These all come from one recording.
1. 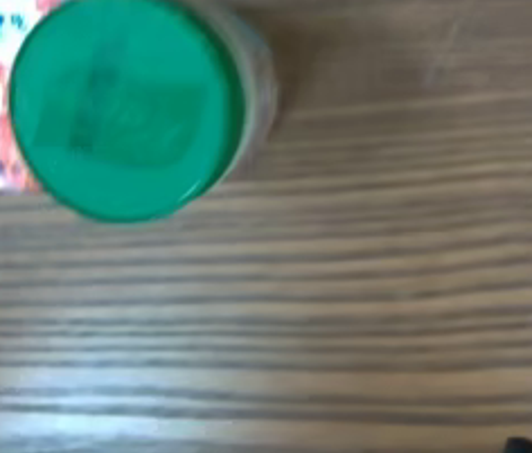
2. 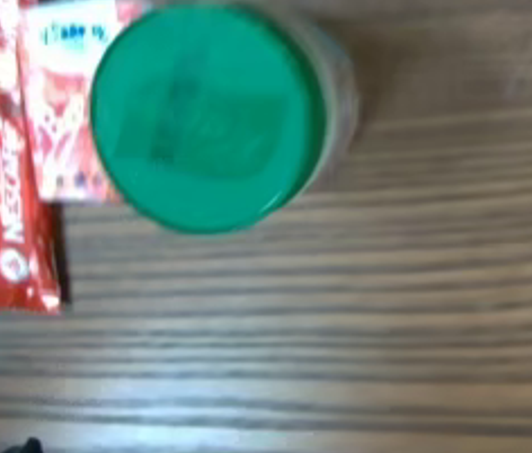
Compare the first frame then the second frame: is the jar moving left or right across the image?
right
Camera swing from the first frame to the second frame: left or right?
left
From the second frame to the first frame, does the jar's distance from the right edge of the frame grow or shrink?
grow
